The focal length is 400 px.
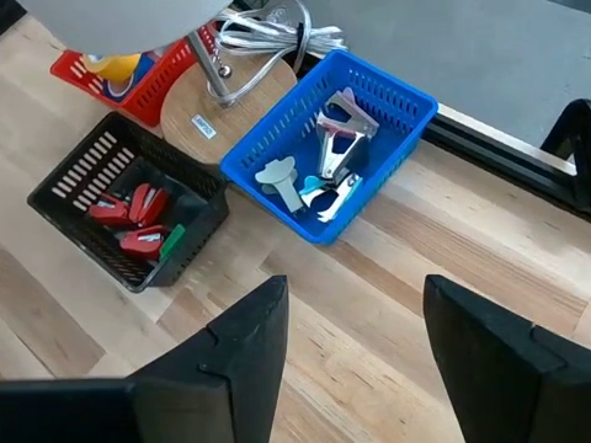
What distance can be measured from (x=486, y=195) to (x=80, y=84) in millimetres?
406

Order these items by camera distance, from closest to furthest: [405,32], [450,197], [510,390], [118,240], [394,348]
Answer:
[510,390] < [394,348] < [450,197] < [118,240] < [405,32]

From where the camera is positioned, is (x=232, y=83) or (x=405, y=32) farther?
(x=405, y=32)

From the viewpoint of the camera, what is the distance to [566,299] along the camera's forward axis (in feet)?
0.936

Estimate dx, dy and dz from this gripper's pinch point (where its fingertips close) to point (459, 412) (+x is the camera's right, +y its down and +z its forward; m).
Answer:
(0.017, 0.023, -0.025)

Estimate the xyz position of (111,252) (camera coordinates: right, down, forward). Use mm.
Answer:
(-158, 27, 354)

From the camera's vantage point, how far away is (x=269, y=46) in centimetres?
39.5

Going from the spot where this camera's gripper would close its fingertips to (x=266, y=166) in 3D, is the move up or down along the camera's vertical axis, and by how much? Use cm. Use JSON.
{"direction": "up", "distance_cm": 6.7}

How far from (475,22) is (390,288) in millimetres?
1512

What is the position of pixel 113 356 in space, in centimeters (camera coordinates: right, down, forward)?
(-15.4, 11.5, 35.0)

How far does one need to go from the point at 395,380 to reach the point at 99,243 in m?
0.274

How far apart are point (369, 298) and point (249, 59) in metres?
0.263

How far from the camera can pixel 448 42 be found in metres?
1.437

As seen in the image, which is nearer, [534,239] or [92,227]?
[534,239]

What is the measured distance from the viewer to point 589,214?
29.7 cm

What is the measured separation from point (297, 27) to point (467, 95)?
1147mm

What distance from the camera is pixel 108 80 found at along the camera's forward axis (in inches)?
16.39

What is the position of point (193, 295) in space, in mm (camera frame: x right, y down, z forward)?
(-88, 65, 355)

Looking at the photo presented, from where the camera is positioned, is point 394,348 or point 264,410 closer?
point 264,410

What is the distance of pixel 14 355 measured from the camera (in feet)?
1.215

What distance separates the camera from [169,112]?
1.309ft

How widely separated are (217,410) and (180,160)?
0.323 meters

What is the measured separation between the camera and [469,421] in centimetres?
7.9

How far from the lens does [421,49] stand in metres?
1.450

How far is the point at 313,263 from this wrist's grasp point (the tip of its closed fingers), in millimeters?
235

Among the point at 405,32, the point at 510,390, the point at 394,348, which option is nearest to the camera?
the point at 510,390

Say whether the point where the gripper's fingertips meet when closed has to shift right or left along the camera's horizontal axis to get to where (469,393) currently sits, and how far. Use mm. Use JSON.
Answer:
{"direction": "right", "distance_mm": 17}
